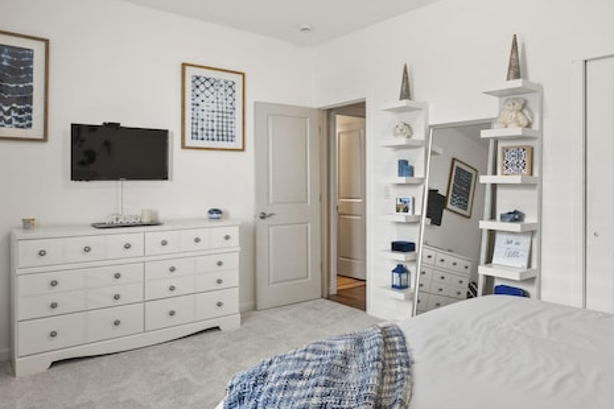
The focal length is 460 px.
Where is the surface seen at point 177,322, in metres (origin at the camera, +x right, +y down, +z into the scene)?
(-1.00, 0.93, 3.67)

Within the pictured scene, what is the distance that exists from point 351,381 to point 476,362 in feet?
1.38

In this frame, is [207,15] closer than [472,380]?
No

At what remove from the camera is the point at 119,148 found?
371cm

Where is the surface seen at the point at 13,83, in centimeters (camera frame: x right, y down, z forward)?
(-209, -87, 343)

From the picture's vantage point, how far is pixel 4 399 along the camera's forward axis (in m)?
2.74

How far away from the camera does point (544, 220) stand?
2939 mm

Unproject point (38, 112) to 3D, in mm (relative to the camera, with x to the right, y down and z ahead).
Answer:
(-1959, -676, 3506)

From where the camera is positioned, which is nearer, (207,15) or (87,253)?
(87,253)

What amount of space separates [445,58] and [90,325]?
330 centimetres

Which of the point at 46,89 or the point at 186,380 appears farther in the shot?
the point at 46,89

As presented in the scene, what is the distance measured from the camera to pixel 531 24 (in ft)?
9.77

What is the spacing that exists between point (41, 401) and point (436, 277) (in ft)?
9.00

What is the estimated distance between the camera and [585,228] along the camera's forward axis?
2728 mm

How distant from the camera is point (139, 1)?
12.6ft

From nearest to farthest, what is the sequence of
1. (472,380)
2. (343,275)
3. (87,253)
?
(472,380) < (87,253) < (343,275)

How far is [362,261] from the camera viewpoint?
591 centimetres

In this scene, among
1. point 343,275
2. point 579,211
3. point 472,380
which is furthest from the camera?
point 343,275

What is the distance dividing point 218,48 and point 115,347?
2728 mm

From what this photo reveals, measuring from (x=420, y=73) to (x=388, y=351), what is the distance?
9.62ft

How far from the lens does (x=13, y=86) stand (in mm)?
3426

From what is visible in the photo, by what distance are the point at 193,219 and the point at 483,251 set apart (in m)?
2.48

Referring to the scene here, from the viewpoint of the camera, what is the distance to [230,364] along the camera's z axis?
10.3 ft
